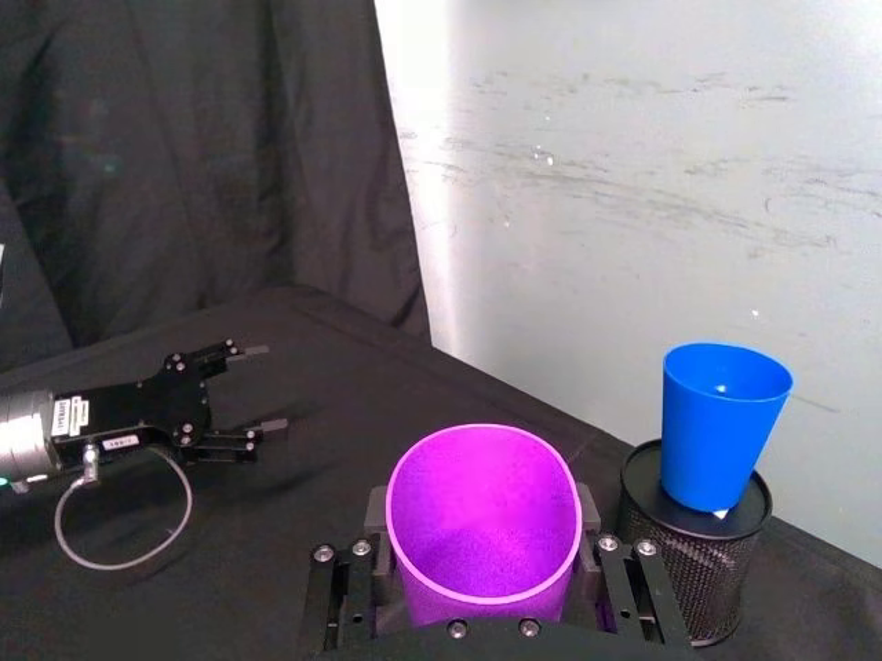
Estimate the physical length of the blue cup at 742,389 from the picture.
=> ~9.3 centimeters
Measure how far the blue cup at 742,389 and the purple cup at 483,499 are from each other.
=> ~21.2 centimeters
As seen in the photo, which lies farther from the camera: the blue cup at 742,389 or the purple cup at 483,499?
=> The blue cup
